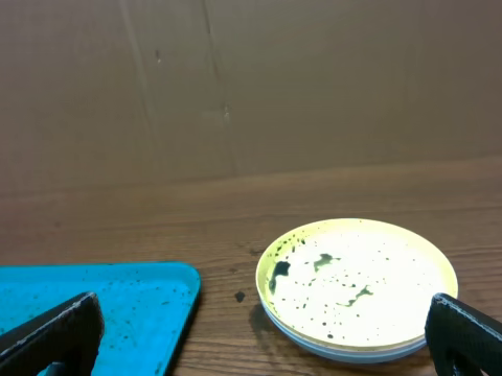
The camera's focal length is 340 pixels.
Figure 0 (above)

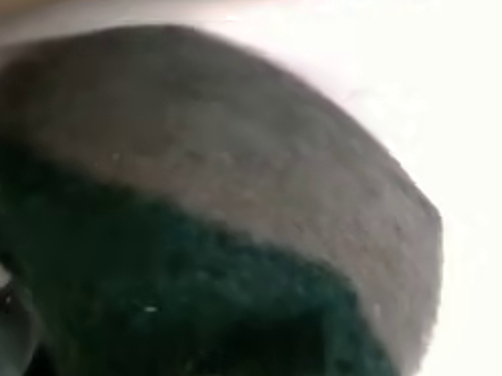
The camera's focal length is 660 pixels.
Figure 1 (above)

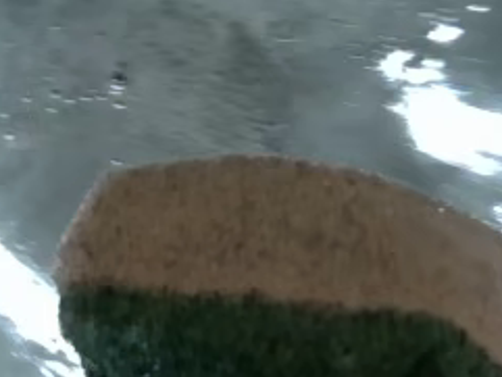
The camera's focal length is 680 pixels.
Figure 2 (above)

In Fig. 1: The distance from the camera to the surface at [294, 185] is 0.08 metres.
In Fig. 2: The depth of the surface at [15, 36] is 0.15 metres.
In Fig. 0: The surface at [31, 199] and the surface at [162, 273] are 0.49 metres apart.
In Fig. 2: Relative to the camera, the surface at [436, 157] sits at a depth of 0.15 metres.
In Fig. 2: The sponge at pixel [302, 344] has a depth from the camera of 0.06 metres.
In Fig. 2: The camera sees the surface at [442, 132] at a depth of 0.15 metres.
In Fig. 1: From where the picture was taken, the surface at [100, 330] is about 0.07 metres away.
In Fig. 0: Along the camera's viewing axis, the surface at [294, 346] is 0.29 metres out.
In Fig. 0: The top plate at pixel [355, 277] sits 0.34 metres from the camera.
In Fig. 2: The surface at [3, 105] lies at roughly 0.15 metres from the camera.
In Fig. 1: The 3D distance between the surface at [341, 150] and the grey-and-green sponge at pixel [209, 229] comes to 0.02 metres.
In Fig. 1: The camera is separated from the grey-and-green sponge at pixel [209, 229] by 0.08 metres.
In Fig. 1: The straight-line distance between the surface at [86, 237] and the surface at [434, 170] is 0.05 metres.
